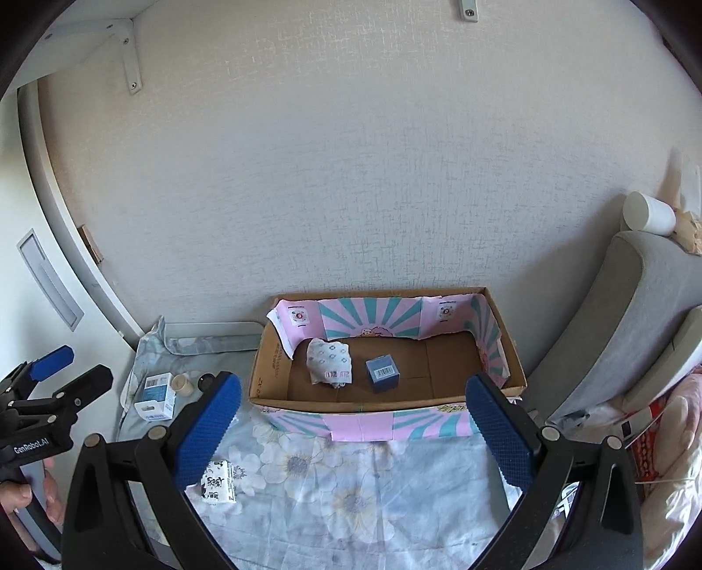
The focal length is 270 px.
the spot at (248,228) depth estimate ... 29.3 cm
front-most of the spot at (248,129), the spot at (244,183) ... The spot at (248,129)
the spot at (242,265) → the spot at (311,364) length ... 16.0 cm
